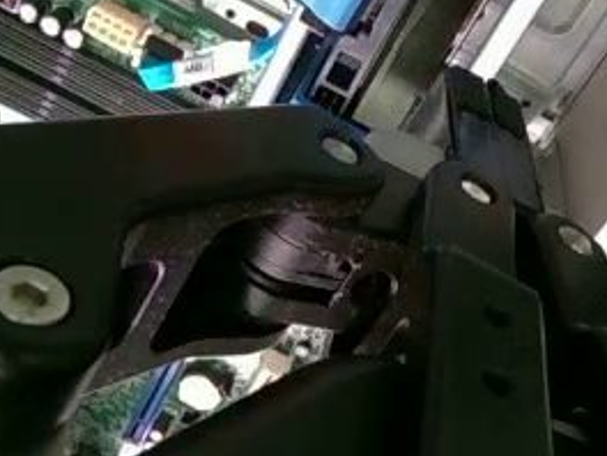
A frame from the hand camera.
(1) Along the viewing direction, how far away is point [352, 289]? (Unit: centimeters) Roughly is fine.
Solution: 12 cm
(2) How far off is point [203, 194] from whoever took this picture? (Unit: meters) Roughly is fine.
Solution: 0.10 m
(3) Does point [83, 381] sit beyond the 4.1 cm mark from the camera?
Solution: yes
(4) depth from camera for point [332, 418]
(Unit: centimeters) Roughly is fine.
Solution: 8 cm
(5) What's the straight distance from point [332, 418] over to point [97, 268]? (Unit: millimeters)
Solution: 25 mm
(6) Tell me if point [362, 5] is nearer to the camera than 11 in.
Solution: yes
